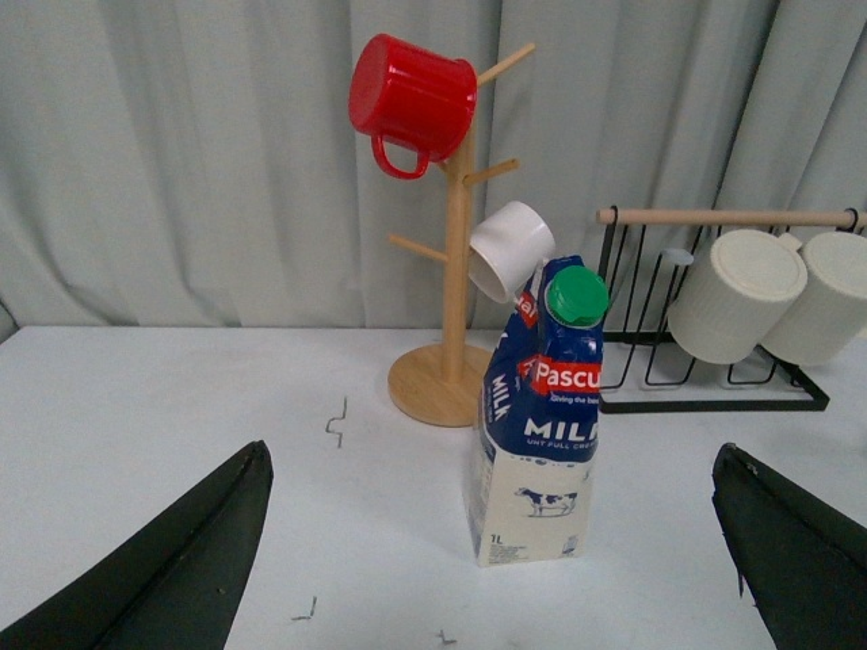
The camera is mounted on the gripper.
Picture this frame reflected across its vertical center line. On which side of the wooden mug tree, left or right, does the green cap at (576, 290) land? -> left
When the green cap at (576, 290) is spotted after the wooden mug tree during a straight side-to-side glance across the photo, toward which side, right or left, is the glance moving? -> right
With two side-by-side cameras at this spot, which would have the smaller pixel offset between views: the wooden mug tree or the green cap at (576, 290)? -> the wooden mug tree
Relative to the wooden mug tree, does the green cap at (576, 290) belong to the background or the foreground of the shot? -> the foreground
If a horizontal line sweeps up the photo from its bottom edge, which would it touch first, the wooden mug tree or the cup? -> the wooden mug tree
